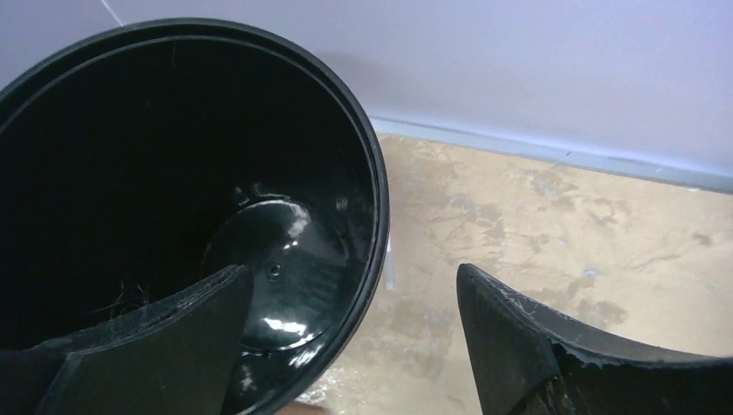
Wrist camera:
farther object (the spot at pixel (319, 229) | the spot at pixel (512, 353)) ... the spot at pixel (319, 229)
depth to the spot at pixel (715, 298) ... 45.1 centimeters
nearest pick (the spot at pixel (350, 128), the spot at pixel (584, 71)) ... the spot at pixel (350, 128)
